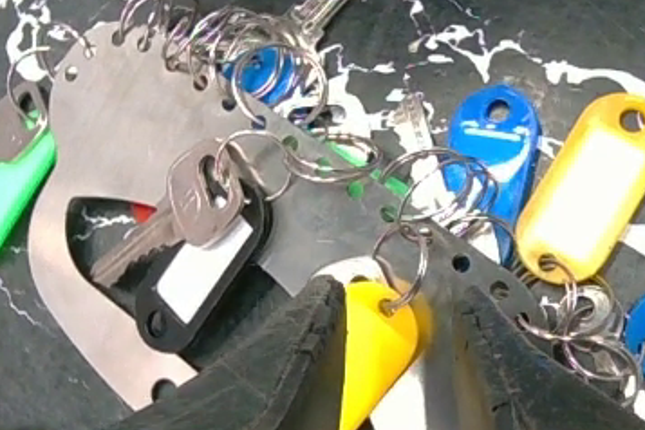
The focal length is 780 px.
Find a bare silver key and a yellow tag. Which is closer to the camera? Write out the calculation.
Bare silver key: pixel (9, 134), depth: about 22.0 cm
Yellow tag: pixel (584, 201), depth: about 17.7 cm
Comparison: 17.7 < 22.0
Closer: yellow tag
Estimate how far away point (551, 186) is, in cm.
18.0
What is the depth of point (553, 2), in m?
0.195
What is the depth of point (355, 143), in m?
0.198
